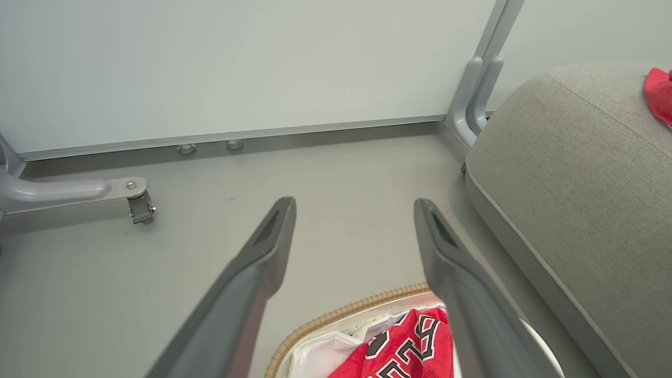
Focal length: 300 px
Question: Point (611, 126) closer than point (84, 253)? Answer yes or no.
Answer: Yes.

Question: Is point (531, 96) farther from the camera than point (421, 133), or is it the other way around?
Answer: Point (421, 133).

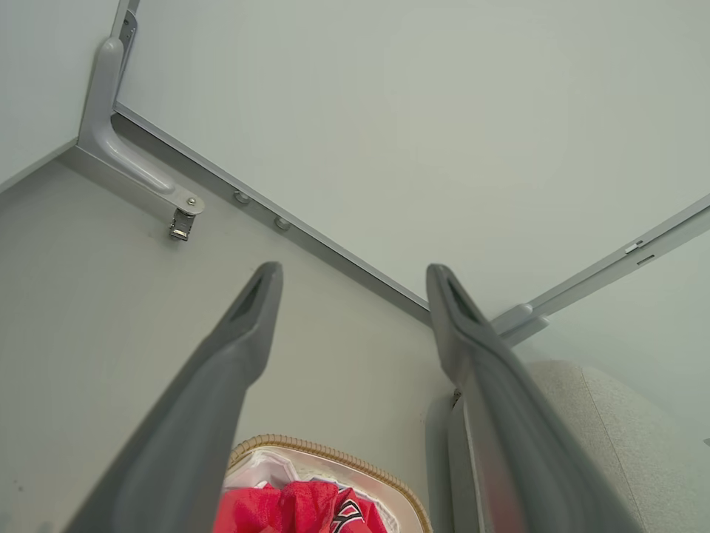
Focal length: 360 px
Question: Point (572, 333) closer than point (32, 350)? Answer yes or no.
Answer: No.

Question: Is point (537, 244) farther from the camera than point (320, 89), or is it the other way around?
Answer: Point (537, 244).

